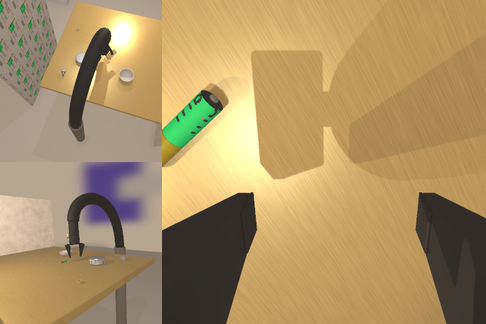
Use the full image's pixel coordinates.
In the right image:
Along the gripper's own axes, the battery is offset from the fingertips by 6.2 cm left, 2.4 cm up and 1.8 cm forward.
